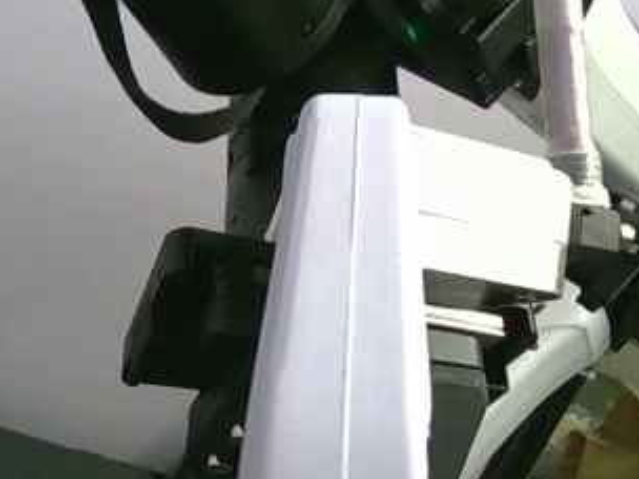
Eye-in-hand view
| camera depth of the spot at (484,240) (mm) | 149 |
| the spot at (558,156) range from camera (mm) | 164 |
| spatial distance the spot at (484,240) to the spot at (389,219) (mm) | 71 |
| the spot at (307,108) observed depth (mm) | 99 |
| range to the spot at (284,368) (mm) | 69 |
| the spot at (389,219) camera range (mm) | 82 |
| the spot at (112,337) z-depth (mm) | 724 |
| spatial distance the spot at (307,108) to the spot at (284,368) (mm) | 39 |
